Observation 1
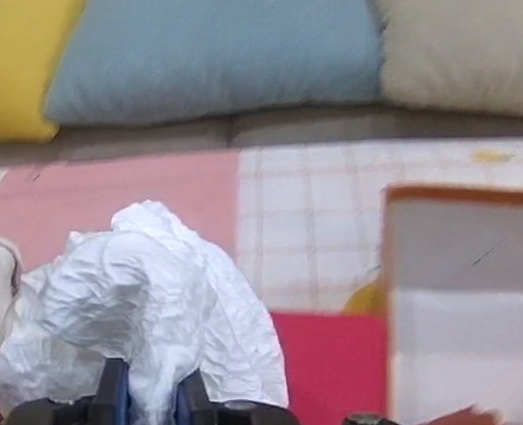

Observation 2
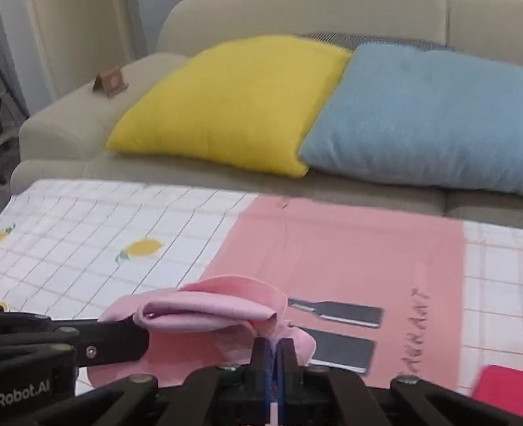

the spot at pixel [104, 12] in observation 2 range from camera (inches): 102.6
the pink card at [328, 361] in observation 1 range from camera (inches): 12.2
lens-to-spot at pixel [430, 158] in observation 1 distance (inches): 24.1
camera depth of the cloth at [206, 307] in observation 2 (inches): 5.5
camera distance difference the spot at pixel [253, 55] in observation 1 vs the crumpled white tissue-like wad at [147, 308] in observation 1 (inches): 20.7
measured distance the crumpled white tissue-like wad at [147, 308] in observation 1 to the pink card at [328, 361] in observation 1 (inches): 7.8
